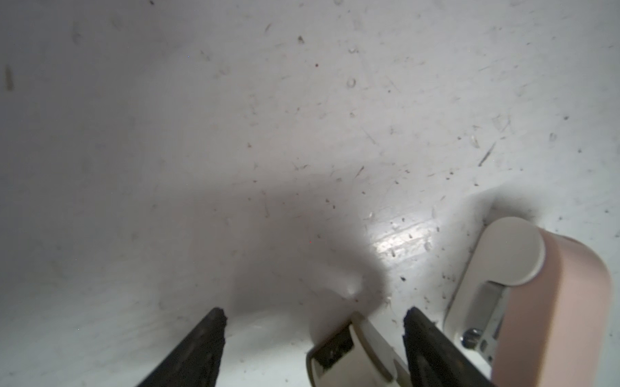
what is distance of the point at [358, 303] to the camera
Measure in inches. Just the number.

4.3

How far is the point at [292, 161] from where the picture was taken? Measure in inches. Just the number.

3.7

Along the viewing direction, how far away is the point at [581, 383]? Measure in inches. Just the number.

3.0

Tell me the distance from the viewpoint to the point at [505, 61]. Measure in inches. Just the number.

3.6

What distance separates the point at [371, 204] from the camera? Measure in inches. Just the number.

3.9

